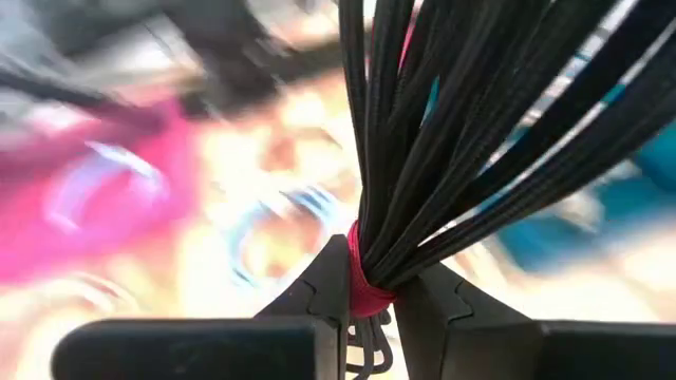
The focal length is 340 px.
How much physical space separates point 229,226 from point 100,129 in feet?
0.834

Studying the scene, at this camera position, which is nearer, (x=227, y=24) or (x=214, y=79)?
(x=227, y=24)

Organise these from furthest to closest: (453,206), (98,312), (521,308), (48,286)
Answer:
(48,286) → (98,312) → (521,308) → (453,206)

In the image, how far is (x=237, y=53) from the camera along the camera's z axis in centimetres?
50.1

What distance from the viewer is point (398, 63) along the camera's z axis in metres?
0.071

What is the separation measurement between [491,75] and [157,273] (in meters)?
0.407

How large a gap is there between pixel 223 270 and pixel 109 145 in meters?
0.287

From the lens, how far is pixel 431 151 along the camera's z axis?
0.228 ft

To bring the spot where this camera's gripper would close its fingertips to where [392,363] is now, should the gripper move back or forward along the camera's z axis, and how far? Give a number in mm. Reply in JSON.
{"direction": "forward", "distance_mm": 180}

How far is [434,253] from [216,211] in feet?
1.255

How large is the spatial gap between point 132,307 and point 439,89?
0.403 metres

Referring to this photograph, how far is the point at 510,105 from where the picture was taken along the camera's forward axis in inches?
2.41

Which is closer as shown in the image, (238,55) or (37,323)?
(37,323)

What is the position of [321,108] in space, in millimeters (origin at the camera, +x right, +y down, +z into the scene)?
(-25, -123, 498)

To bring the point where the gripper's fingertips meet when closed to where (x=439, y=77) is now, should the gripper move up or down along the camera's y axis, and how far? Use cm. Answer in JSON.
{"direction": "up", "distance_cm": 4.1}

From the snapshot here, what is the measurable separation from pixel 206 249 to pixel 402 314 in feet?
1.133

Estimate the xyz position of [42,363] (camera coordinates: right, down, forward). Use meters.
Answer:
(-0.295, 0.170, 0.339)

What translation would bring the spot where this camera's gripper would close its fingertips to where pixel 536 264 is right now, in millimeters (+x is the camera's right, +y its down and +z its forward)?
(175, 49, 209)

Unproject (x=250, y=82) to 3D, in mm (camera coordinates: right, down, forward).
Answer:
(-137, -172, 534)

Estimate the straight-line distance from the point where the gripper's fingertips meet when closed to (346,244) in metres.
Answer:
0.017

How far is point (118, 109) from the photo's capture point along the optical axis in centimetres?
47.0

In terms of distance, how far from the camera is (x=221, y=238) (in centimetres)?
39.3

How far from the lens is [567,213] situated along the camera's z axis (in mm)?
341

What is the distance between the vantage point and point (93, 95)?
467 millimetres

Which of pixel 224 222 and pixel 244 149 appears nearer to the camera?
pixel 224 222

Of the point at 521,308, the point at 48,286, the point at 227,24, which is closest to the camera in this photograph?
the point at 521,308

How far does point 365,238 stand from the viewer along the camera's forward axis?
0.087 meters
